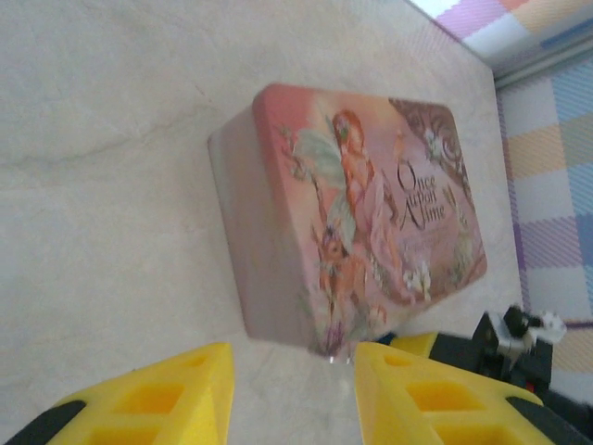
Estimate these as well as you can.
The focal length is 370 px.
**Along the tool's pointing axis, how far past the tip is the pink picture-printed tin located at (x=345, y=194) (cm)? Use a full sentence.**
The approach depth from the fingertips to the pink picture-printed tin located at (x=345, y=194) is about 17 centimetres.

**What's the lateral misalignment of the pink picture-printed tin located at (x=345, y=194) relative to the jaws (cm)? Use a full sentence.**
To line the gripper up with the pink picture-printed tin located at (x=345, y=194), it needs to move 4 centimetres to the right.

